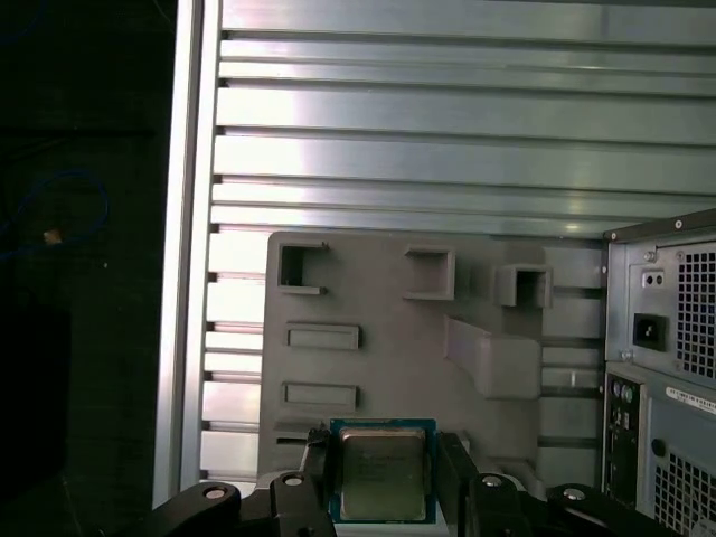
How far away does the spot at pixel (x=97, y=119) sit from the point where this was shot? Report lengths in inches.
48.2 inches
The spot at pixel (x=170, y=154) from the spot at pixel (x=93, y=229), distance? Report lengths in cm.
104.1 centimetres
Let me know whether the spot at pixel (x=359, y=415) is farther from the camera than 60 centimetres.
no
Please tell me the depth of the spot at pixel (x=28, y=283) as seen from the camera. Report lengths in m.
1.219 metres
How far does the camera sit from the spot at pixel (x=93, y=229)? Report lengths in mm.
1221 millimetres
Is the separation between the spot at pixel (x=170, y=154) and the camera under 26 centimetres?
no
